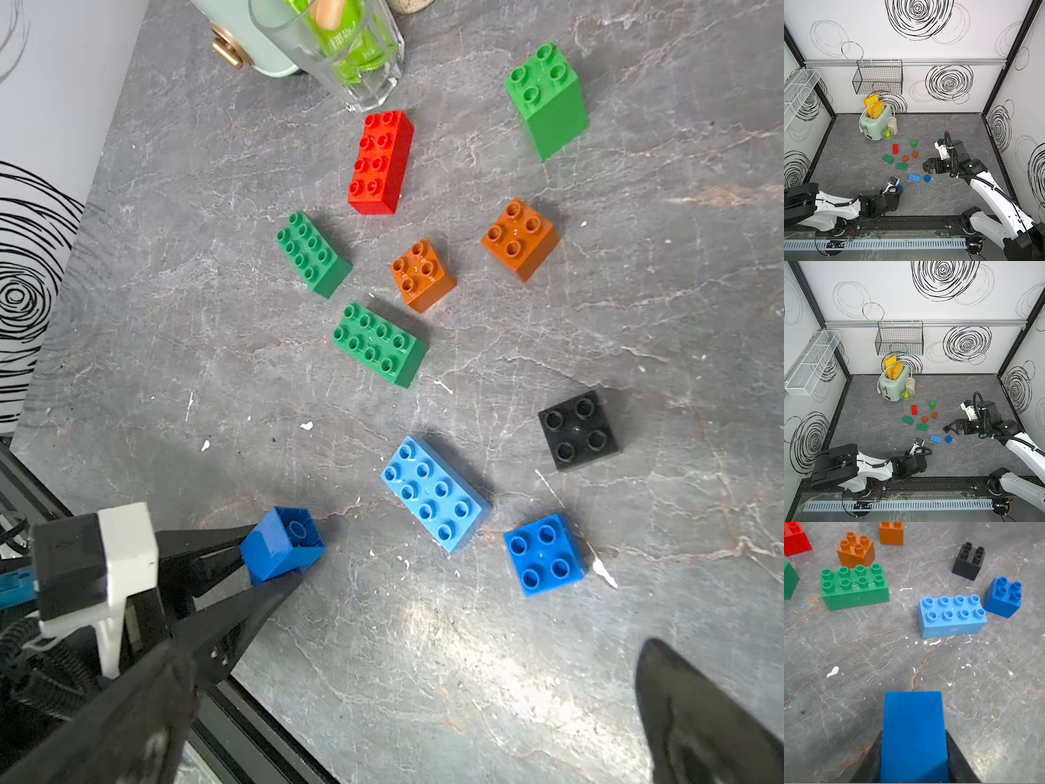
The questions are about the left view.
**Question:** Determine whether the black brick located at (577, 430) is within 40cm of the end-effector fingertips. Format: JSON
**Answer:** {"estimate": true}

